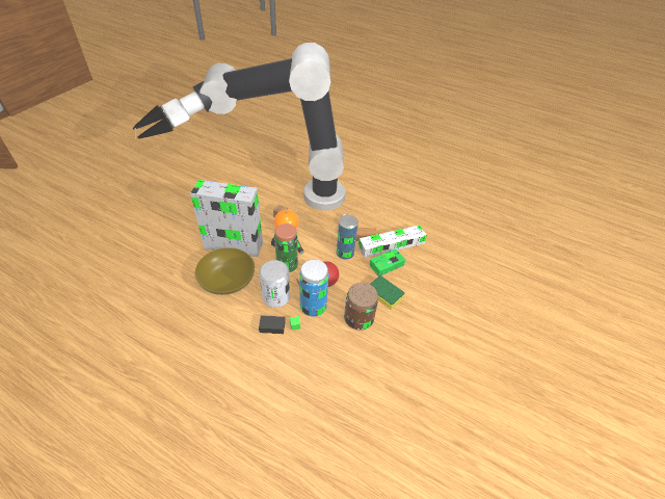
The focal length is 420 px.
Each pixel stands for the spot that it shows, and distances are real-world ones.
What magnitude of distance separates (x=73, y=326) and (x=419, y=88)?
167.8 cm

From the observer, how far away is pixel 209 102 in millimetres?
1229

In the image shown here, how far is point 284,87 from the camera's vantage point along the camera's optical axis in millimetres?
1123

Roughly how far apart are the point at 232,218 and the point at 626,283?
1127 millimetres

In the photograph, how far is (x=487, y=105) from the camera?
1893 millimetres

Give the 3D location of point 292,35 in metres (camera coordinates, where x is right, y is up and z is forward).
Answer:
(-0.219, 1.167, 2.319)

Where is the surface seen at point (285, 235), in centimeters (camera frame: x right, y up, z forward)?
(-12.1, 3.6, 108.7)

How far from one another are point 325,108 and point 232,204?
0.36 m

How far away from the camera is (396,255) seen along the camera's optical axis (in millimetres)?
1214

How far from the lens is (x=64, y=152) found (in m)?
1.51

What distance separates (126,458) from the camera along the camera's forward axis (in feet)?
2.77

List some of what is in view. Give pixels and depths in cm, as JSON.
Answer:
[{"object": "can", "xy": [274, 283], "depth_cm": 102.7}, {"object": "jar", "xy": [287, 245], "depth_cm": 110.0}, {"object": "box", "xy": [228, 216], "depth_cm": 111.8}]

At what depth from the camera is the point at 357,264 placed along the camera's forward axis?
1.22m

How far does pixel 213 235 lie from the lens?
118.2 centimetres

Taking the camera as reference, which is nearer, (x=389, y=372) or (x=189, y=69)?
(x=389, y=372)

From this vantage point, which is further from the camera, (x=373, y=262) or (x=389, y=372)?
(x=373, y=262)

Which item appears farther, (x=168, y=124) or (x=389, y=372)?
(x=168, y=124)

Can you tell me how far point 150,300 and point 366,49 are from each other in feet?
5.82
